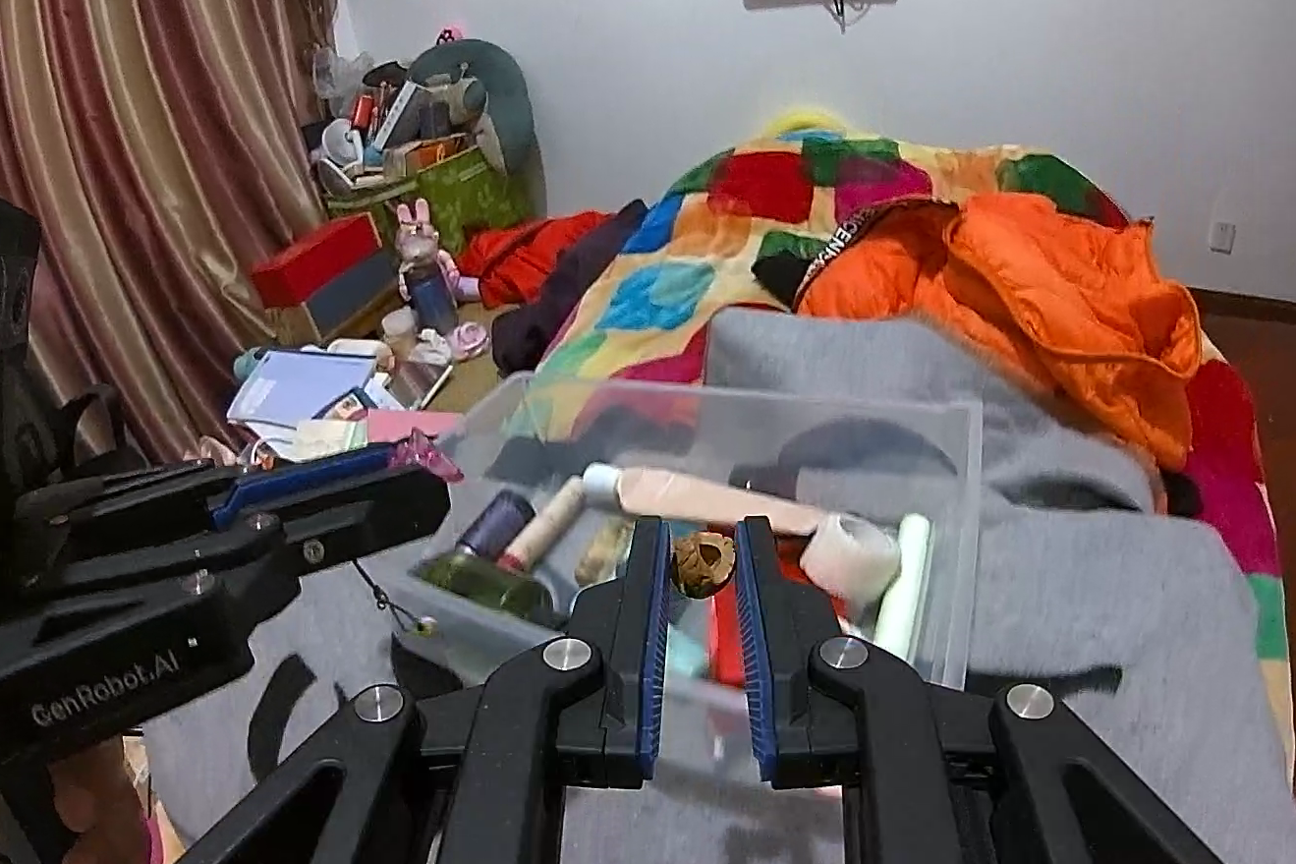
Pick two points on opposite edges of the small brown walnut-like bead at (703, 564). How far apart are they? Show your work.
Actual size ≈ 1.4 cm
Endpoints: (703, 531), (703, 599)
Size in pixels = 599 - 531 = 68 px
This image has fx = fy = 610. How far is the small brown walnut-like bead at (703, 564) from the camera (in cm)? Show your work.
Depth = focal length · actual size / size in pixels = 610 · 1.4 / 68 = 12.6 cm
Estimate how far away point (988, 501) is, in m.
0.294
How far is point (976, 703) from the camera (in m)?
0.070
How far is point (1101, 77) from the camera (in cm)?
119.9
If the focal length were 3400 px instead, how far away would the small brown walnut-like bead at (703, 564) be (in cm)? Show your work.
Depth = focal length · actual size / size in pixels = 3400 · 1.4 / 68 = 70.0 cm
